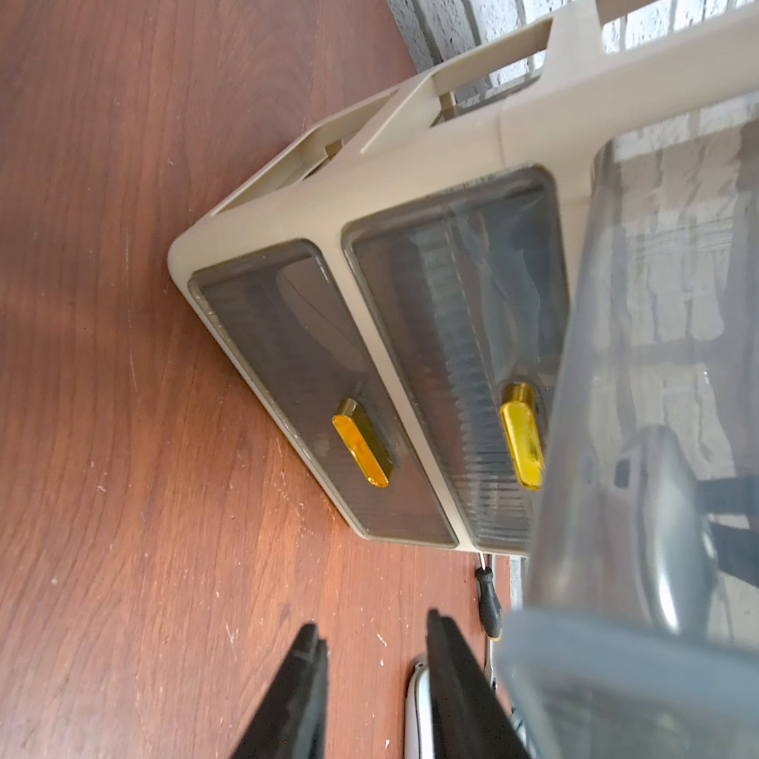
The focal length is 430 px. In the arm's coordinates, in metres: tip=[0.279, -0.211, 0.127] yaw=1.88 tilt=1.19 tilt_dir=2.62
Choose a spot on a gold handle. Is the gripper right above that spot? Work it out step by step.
Gold handle: pixel (350, 420)
Going straight down, the gripper lands at: (94, 580)
Gap right in the image ~ 0.063 m
Gap up in the image ~ 0.055 m
Image right, in the arm's axes = (cos(yaw), sin(yaw)) = (cos(1.88), sin(1.88)) = (-0.304, 0.953)
Image up, in the arm's axes = (-sin(yaw), cos(yaw)) = (-0.953, -0.304)
Move = gap right * image right + gap up * image up = 0.063 * (-0.304, 0.953) + 0.055 * (-0.953, -0.304) = (-0.072, 0.043) m
Target = tip + move = (0.279, -0.211) + (-0.072, 0.043) = (0.207, -0.168) m
Length of the move = sqrt((-0.072)**2 + 0.043**2) = 0.084 m
Lined up (within 0.02 m)? 0.084 >= 0.02, so no
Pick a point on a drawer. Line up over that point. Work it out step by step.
Drawer: pixel (271, 302)
Going straight down, the gripper lands at: (94, 580)
Gap right in the image ~ 0.020 m
Gap up in the image ~ 0.092 m
Image right, in the arm's axes = (cos(yaw), sin(yaw)) = (cos(1.88), sin(1.88)) = (-0.304, 0.953)
Image up, in the arm's axes = (-sin(yaw), cos(yaw)) = (-0.953, -0.304)
Move = gap right * image right + gap up * image up = 0.020 * (-0.304, 0.953) + 0.092 * (-0.953, -0.304) = (-0.094, -0.009) m
Target = tip + move = (0.279, -0.211) + (-0.094, -0.009) = (0.185, -0.220) m
Length of the move = sqrt((-0.094)**2 + (-0.009)**2) = 0.094 m
Lined up already (within 0.02 m)? 0.094 >= 0.02, so no
